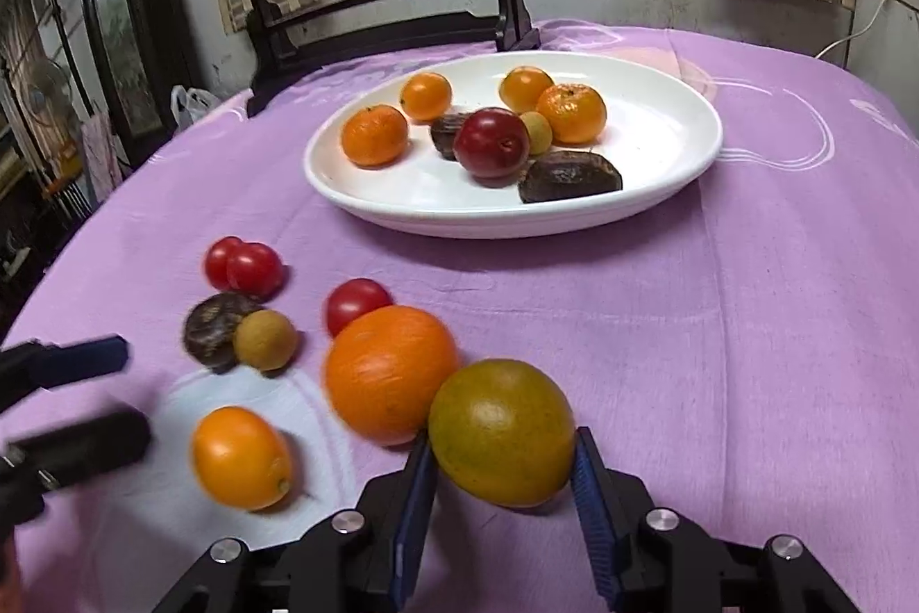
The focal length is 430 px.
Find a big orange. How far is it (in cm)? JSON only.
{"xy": [388, 372], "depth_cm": 11.4}
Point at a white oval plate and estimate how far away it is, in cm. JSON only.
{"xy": [651, 184], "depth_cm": 15.7}
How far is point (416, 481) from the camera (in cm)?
9.5
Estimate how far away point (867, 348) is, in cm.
12.9
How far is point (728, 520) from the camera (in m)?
0.106
